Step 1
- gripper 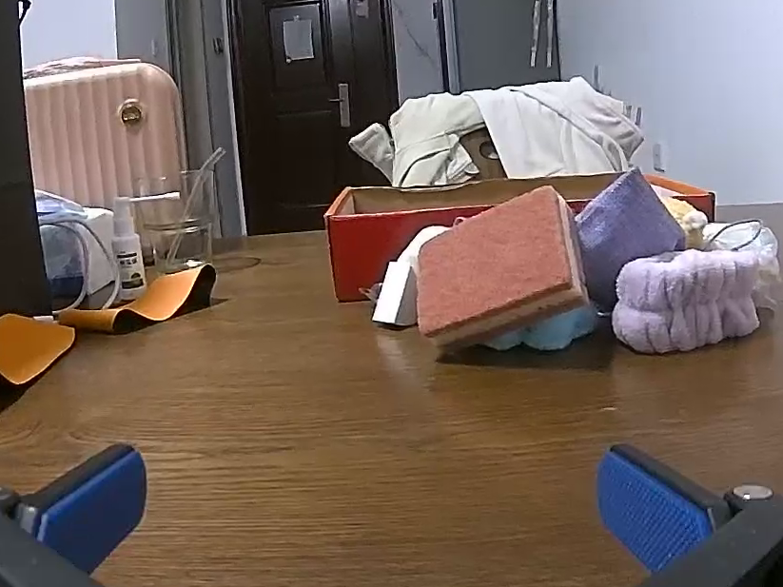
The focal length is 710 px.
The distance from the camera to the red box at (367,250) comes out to 56.9 cm.
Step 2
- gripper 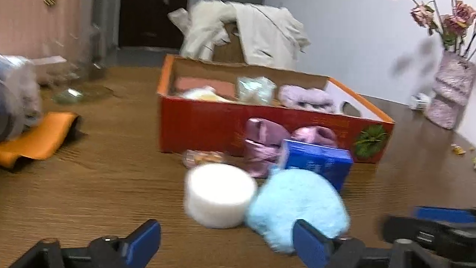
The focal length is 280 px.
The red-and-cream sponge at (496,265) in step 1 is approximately 10.3 cm in width.
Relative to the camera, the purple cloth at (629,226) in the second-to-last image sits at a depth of 41.4 cm.
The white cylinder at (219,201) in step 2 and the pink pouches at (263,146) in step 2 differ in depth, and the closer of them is the white cylinder.
